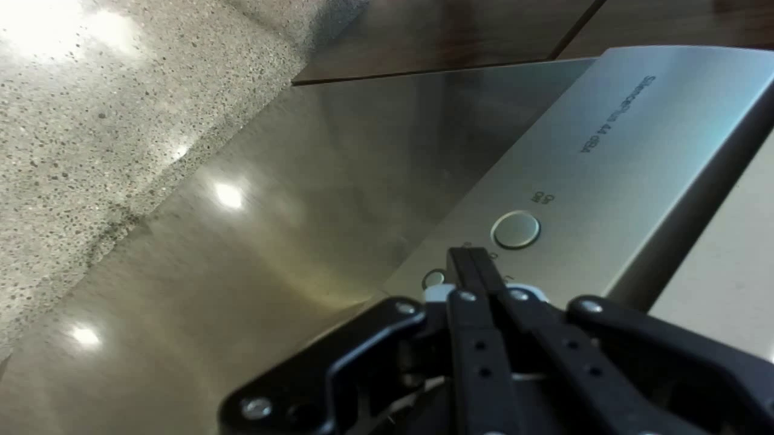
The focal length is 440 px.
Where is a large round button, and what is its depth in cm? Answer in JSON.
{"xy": [516, 229], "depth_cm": 20.6}
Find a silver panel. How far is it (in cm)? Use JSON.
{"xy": [611, 176], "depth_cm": 20.3}
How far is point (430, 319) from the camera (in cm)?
12.5
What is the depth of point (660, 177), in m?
0.192
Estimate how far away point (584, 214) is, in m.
0.196
